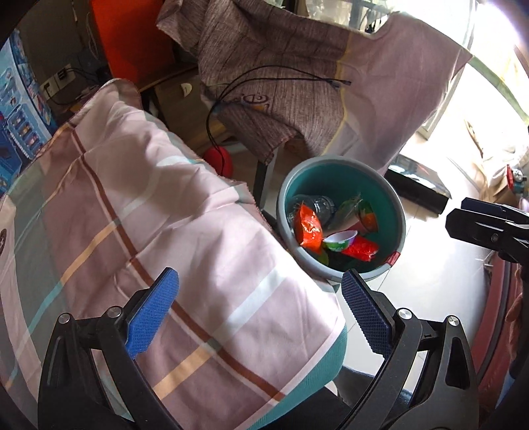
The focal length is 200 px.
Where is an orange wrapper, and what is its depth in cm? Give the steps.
Pixel: (309, 228)
Endpoints: (304, 203), (310, 251)
Apparent size = sqrt((310 - 304)^2 + (251 - 203)^2) = 48 px
True size: about 7.7 cm
Distance = focal length * true size / apparent size = 200 * 7.7 / 48 = 32.1 cm
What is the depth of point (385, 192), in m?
0.336
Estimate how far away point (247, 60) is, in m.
0.442
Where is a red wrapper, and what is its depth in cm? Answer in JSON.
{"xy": [360, 248], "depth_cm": 31.1}
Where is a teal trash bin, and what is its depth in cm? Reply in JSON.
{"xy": [285, 198], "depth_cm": 32.6}
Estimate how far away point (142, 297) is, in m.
0.075
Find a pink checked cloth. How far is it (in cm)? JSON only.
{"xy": [149, 215], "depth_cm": 22.7}
